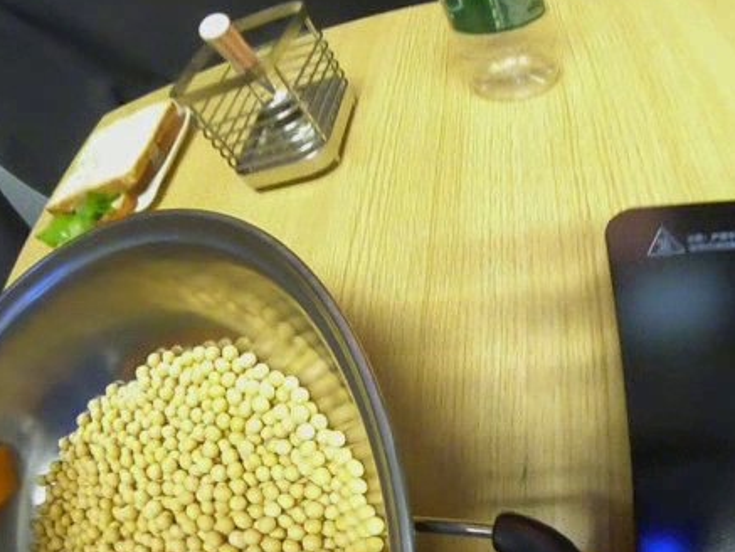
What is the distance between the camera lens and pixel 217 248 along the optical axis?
0.186 m

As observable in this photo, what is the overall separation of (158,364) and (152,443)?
41 mm

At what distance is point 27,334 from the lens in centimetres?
22.6

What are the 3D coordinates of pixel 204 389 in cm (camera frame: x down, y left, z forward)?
(5.1, 7.0, 21.4)

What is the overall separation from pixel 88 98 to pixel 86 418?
596 mm

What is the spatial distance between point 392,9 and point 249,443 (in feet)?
1.610

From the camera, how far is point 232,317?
0.211 metres

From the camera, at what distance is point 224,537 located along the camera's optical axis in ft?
0.573

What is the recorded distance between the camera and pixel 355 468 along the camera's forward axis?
17.8 centimetres

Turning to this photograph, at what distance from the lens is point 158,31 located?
0.540 meters

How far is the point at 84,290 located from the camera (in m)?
0.226

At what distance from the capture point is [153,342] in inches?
9.27

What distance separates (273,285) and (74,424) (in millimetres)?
160

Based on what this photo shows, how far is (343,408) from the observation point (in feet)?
0.600

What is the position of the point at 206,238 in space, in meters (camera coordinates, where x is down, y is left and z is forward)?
(-0.016, 0.058, 0.187)

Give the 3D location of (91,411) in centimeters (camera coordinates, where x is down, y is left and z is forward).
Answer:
(7.0, 14.1, 23.6)

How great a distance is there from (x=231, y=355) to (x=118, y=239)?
74mm

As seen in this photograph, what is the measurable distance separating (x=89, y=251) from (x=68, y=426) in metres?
0.104
